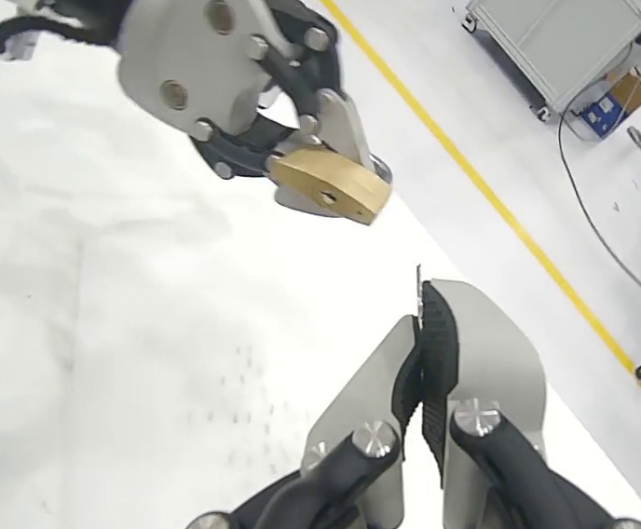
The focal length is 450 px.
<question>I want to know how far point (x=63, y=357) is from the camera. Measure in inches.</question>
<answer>12.7</answer>
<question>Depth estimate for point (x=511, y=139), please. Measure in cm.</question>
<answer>258.5</answer>
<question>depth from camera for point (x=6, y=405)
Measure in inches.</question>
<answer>11.6</answer>
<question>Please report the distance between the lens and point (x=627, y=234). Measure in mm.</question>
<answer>2671</answer>
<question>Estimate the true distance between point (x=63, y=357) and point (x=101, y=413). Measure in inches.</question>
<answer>1.9</answer>
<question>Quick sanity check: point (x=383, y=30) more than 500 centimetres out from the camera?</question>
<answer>no</answer>
